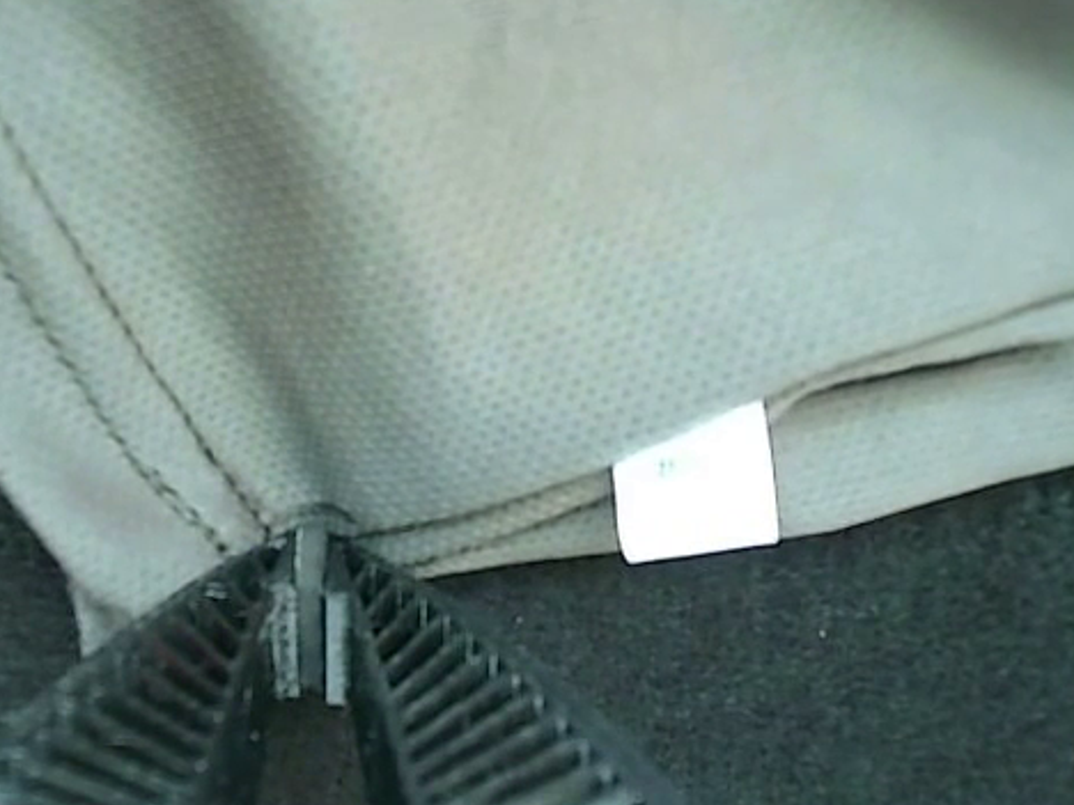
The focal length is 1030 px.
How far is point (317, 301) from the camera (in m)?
0.14
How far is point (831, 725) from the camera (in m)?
0.17
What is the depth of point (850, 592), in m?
0.17
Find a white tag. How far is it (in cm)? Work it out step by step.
Pixel: (698, 480)
Edge pixels: (614, 494), (773, 471)
Apparent size = √((773 - 614)² + (494 - 471)²) = 161 px
Real size ≈ 2.5 cm
Depth = focal length · real size / apparent size = 1030 · 2.5 / 161 = 16.0 cm
